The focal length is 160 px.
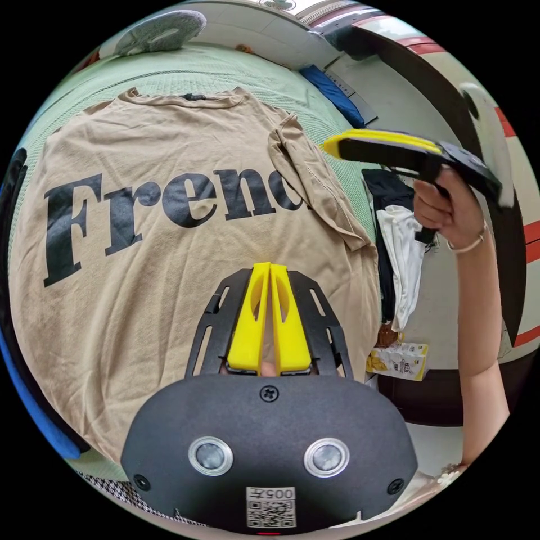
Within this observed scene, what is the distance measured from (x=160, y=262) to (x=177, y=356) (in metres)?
0.090

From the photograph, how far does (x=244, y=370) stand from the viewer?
2.42 inches

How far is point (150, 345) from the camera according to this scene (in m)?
0.108

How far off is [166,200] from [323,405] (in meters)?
0.203

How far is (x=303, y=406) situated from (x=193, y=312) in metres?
0.131

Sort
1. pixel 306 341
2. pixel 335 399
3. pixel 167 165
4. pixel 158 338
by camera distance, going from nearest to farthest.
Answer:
pixel 335 399
pixel 306 341
pixel 158 338
pixel 167 165

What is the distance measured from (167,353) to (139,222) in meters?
0.131

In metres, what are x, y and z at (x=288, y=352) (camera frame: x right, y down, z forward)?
(0.008, 0.037, 0.067)

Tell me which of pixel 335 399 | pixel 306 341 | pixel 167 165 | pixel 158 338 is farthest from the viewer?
pixel 167 165

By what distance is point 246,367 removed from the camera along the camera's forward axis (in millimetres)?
62

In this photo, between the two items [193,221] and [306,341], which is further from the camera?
[193,221]

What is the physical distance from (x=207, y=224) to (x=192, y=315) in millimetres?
95

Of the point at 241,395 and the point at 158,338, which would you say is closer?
the point at 241,395

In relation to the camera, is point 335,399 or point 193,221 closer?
point 335,399

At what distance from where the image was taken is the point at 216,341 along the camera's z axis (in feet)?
0.226

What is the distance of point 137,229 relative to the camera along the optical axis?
119 mm

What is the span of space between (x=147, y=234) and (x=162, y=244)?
2.0 cm

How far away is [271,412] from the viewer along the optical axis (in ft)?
0.133

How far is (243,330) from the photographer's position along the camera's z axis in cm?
7.6

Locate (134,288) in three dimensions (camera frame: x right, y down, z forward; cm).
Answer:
(-12.4, 1.4, 11.1)

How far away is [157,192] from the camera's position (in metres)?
0.131

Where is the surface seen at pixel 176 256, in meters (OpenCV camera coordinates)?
(-0.092, -0.016, 0.137)

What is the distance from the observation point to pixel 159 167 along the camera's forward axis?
13.3cm
